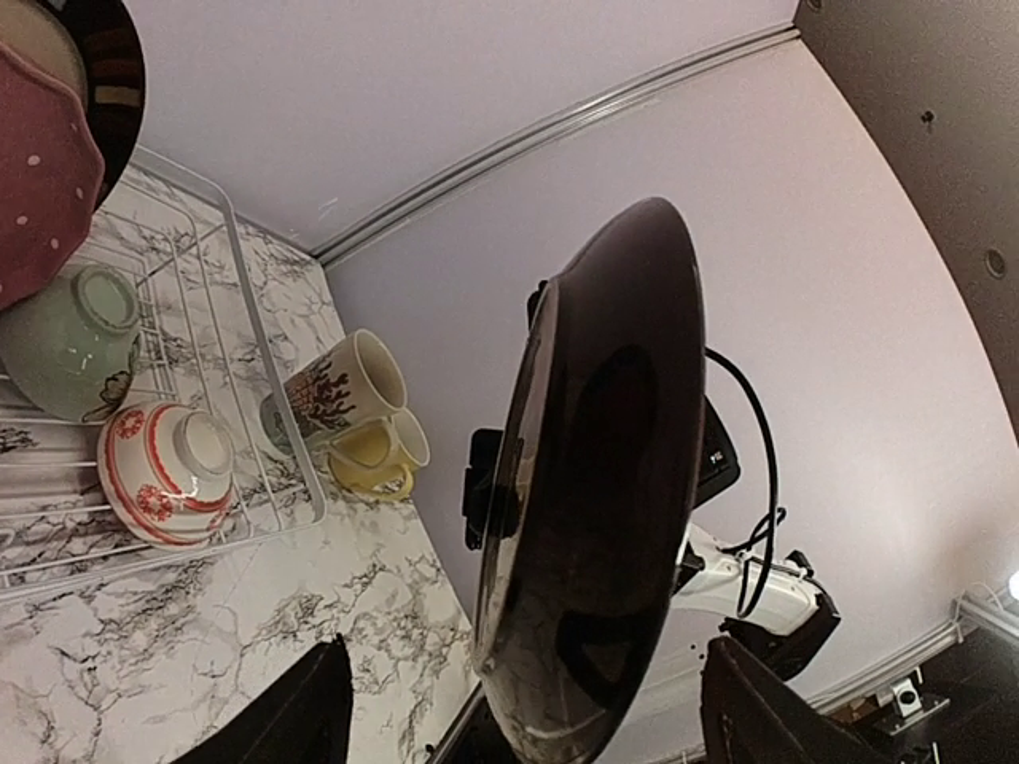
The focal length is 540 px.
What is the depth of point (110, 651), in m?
0.240
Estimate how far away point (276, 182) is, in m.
0.645
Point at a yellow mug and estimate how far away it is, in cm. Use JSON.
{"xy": [379, 452], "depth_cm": 52.7}
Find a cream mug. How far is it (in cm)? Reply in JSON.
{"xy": [352, 385], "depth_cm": 49.1}
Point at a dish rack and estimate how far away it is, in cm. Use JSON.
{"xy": [203, 358], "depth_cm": 46.4}
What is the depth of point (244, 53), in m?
0.424
